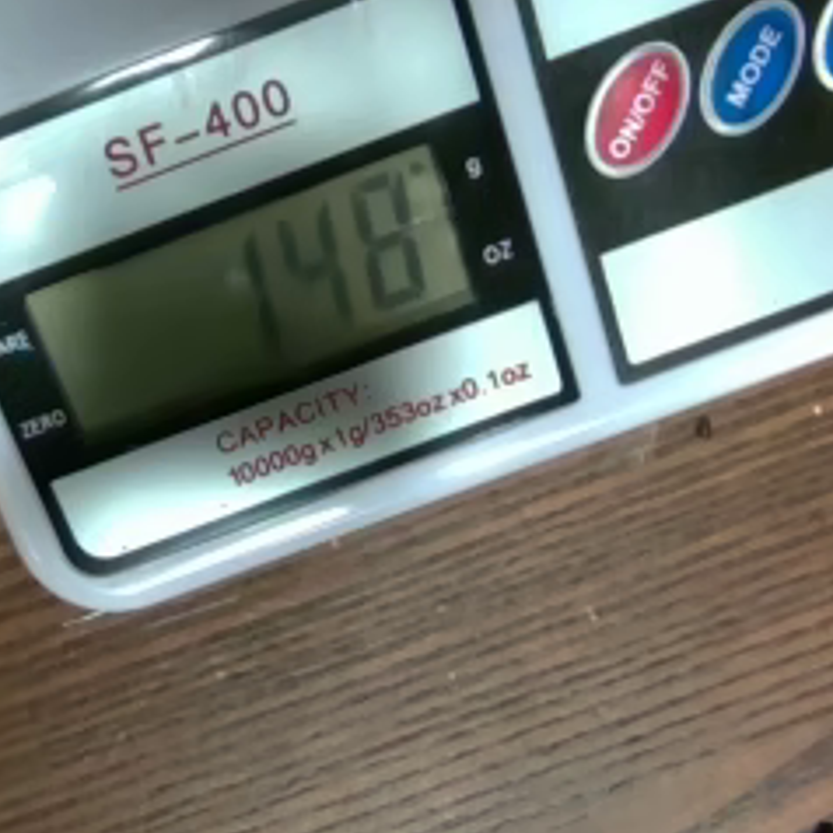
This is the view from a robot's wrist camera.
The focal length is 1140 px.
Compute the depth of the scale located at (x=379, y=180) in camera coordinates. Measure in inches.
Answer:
Its depth is about 5.3in.
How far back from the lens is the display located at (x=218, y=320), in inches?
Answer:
Roughly 5.5in.
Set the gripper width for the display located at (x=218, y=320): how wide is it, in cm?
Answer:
Just about 2.1cm.
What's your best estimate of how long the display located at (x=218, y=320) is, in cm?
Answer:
I'd guess 5.1cm.
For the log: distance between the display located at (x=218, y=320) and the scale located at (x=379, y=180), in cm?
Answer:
It comes to 2.5cm.
